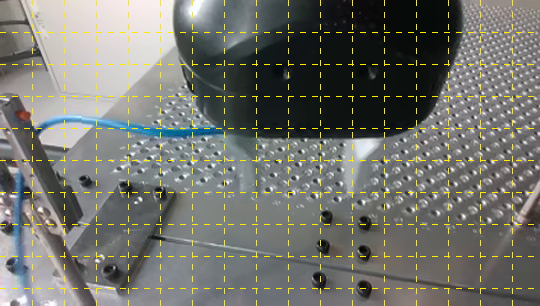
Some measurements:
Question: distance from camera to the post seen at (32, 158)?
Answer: 13.9 cm

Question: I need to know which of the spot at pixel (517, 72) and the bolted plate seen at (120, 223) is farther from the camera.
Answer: the spot at pixel (517, 72)

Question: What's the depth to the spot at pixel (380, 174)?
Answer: 35.9 cm

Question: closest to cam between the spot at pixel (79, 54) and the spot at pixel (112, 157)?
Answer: the spot at pixel (112, 157)

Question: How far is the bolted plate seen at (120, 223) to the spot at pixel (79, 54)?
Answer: 162.9 cm

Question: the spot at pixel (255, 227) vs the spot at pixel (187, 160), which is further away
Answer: the spot at pixel (187, 160)

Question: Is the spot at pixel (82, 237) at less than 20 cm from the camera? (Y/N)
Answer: N

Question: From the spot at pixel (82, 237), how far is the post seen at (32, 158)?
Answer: 17.1 cm

